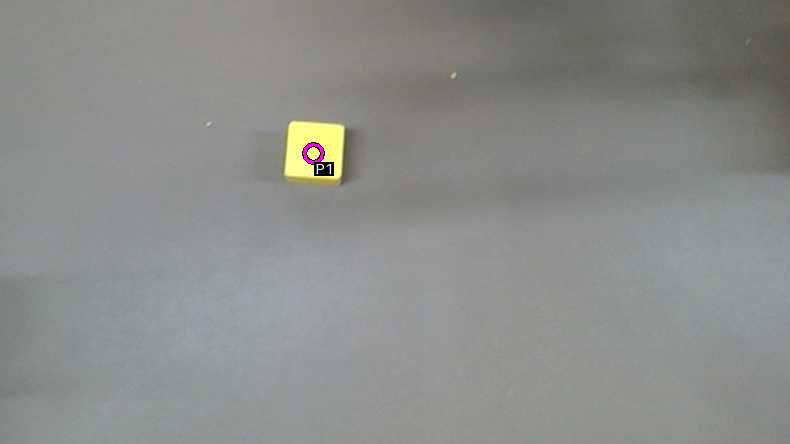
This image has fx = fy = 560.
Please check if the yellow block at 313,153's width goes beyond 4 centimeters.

Yes.

